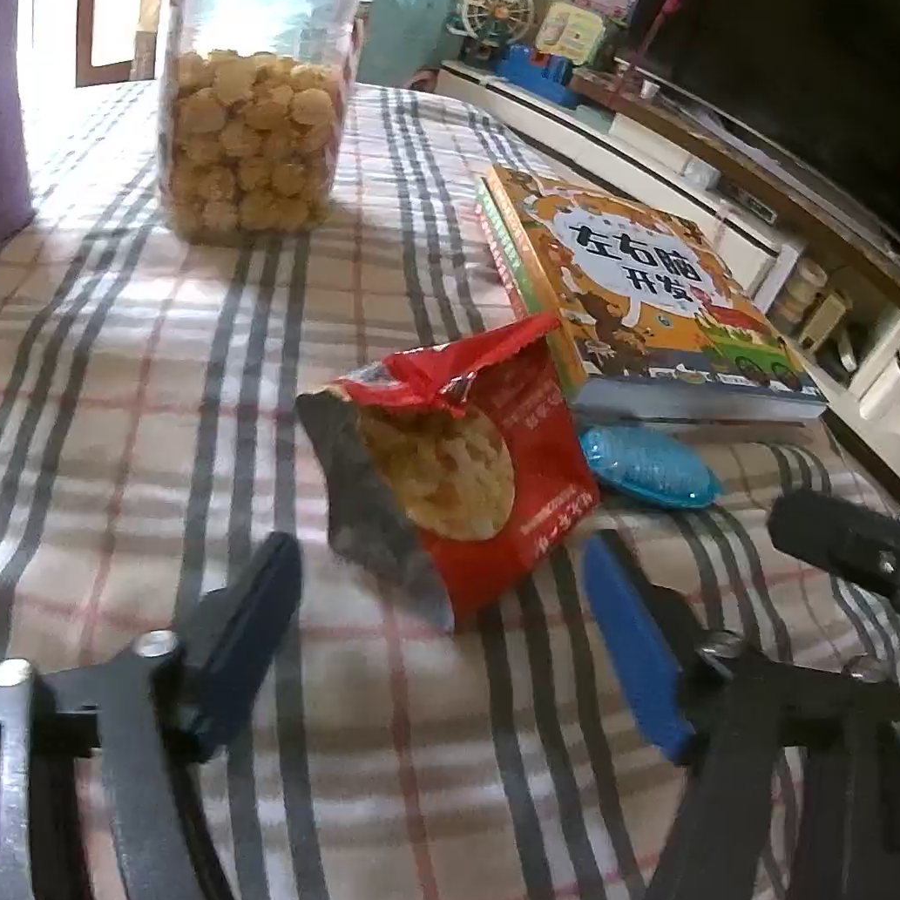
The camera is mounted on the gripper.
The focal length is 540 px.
Width of the open red snack bag please. I need it in centimeters. ~6.9 cm.
How far is the small blue wrapper at pixel (648, 466) away from the open red snack bag at pixel (464, 473)? I need it in centimeters. ~8.1 cm.
What's the camera's distance to the picture book? I need it in centimeters. ~23.7 cm.
